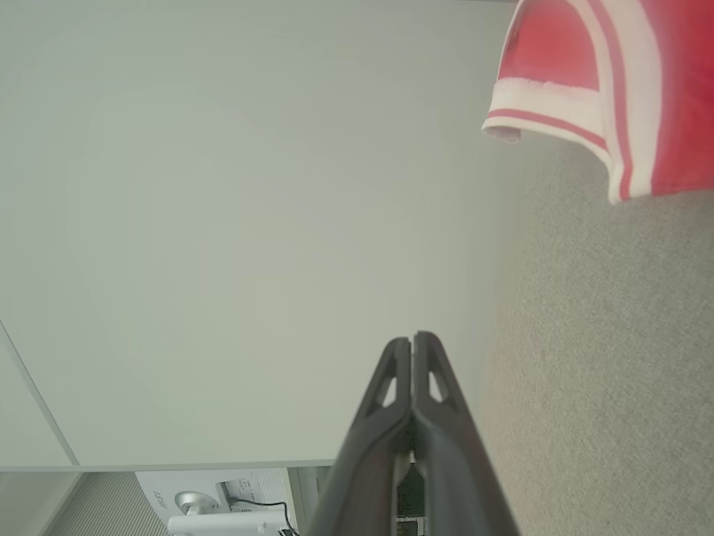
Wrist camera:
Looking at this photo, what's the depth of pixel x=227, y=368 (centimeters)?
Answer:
89.3 centimeters.
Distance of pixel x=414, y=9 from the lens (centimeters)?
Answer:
65.8 centimeters.
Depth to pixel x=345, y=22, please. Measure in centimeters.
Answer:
67.2 centimeters.
